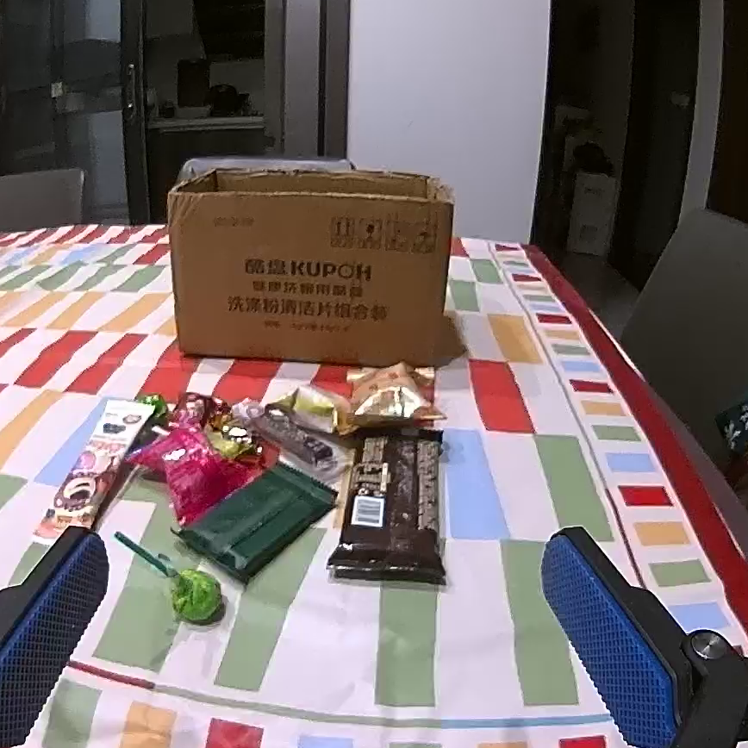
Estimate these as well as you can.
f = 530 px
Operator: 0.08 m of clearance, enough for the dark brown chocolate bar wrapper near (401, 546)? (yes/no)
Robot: yes
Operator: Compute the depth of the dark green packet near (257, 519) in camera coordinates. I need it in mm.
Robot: About 296 mm.
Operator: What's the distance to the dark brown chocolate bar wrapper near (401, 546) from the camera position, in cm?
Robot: About 27.3 cm from the camera.
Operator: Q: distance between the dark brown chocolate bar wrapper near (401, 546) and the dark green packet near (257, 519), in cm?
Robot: approx 8.3 cm
